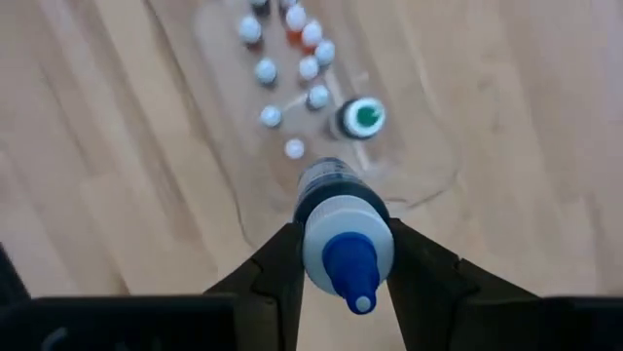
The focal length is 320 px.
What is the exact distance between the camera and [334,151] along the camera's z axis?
1.134 feet

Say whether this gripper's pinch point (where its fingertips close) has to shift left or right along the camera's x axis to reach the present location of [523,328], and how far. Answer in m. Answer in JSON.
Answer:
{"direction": "right", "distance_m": 0.019}

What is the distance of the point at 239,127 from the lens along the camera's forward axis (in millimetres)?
333

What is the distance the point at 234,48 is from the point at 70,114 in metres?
0.18

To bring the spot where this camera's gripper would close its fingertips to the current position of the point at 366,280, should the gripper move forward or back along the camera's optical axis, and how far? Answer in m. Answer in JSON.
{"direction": "back", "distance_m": 0.030}

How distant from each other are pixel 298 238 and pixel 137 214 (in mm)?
303

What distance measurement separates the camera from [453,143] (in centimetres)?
35.8

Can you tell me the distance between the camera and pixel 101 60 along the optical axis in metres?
0.31

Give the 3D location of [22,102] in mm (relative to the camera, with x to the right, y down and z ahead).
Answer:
(-288, -73, 309)

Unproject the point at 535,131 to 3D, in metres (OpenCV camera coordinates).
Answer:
(0.262, -0.053, 0.367)

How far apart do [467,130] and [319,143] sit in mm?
171

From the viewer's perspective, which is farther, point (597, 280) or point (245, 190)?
point (597, 280)

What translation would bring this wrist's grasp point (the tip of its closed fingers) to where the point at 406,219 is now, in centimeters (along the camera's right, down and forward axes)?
(9.6, 3.1, 25.1)

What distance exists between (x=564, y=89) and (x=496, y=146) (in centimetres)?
10.6

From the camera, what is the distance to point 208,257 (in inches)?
13.44

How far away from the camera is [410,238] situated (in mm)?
87

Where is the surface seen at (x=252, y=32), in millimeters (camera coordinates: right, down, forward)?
(-63, -147, 322)

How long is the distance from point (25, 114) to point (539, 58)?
55.6 centimetres

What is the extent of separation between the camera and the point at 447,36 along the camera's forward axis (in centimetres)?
34.8

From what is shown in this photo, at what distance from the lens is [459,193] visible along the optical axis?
0.36 metres

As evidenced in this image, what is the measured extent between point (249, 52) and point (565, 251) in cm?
43.9

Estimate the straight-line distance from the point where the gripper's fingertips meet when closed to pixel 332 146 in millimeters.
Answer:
241

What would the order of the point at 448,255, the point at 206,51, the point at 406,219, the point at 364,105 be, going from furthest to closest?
the point at 406,219
the point at 206,51
the point at 364,105
the point at 448,255

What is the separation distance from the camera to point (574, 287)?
38.6cm

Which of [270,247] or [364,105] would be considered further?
[364,105]

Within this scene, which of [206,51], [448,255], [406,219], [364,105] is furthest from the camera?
[406,219]
